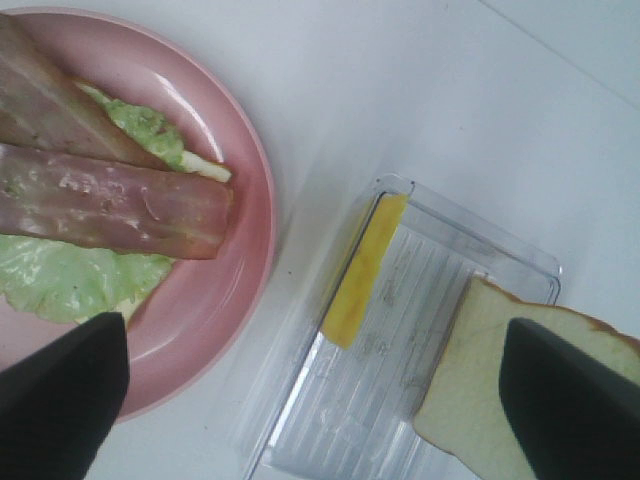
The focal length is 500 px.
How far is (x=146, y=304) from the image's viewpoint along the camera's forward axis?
0.281m

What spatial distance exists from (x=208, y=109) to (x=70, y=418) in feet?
0.688

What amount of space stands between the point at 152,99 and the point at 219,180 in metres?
0.059

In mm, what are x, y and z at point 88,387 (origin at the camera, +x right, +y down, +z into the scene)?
(-46, 33, 99)

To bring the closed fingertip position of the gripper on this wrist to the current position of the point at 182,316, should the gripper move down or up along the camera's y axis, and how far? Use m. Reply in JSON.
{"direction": "down", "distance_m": 0.022}

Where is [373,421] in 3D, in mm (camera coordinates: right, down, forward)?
(35, 130, 327)

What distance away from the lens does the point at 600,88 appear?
0.370 meters

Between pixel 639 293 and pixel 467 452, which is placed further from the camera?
pixel 639 293

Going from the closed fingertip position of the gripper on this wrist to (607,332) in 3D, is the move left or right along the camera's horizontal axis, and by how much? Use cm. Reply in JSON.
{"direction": "right", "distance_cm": 13.9}

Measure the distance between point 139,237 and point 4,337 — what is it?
8.9 cm

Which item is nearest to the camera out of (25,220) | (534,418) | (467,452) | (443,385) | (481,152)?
(534,418)

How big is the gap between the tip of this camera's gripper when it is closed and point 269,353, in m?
0.194

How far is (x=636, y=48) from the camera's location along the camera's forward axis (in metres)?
0.379

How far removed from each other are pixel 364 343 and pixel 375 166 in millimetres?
115

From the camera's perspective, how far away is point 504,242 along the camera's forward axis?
352mm

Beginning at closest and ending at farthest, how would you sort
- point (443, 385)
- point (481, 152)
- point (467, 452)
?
1. point (467, 452)
2. point (443, 385)
3. point (481, 152)

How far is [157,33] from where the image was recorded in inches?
9.99

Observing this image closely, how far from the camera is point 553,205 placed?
14.25 inches

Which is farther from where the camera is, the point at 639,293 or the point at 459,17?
the point at 639,293

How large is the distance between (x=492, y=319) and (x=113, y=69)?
0.854 ft

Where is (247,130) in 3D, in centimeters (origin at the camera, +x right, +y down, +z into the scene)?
(-3.9, -4.9, 26.6)

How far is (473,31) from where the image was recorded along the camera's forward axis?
0.339m

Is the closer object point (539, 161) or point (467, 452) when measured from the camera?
point (467, 452)

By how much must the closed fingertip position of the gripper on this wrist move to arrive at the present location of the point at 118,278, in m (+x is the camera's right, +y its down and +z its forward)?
(-0.102, -0.003, 0.132)

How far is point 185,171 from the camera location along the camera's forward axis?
26.5cm

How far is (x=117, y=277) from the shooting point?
0.252 meters
